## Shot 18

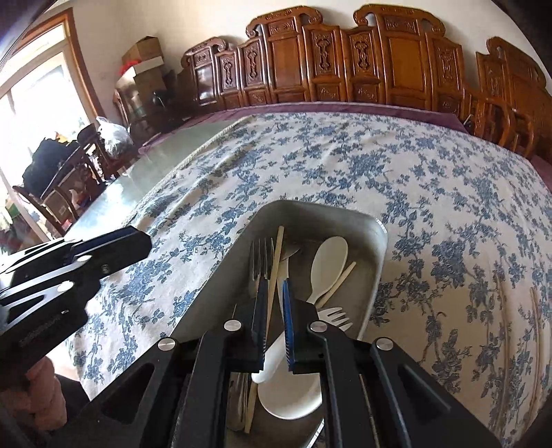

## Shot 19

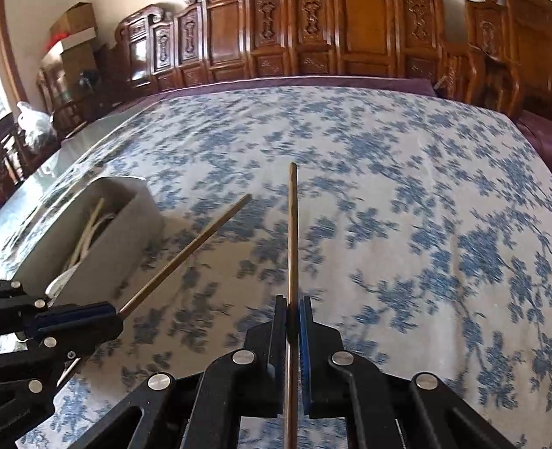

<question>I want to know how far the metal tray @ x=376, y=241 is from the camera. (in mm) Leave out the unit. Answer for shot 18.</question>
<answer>173</answer>
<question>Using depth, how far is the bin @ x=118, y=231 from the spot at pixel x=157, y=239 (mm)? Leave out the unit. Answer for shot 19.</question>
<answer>54</answer>
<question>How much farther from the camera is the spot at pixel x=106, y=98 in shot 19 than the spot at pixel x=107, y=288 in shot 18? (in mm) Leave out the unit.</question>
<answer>1287</answer>
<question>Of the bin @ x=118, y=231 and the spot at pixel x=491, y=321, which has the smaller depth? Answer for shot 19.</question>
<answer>spot at pixel x=491, y=321</answer>
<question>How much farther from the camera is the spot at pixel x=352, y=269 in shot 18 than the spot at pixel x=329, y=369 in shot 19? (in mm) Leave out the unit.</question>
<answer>124</answer>
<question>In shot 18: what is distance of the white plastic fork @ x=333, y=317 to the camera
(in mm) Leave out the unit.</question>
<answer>159</answer>
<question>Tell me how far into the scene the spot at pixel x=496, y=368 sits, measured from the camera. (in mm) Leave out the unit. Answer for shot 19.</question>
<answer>119</answer>
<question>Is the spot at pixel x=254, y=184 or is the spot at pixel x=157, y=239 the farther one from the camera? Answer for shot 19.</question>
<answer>spot at pixel x=254, y=184</answer>
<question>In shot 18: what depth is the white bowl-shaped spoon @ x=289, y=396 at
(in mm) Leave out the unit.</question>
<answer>112</answer>
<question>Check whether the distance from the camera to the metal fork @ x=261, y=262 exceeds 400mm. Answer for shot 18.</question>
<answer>no</answer>
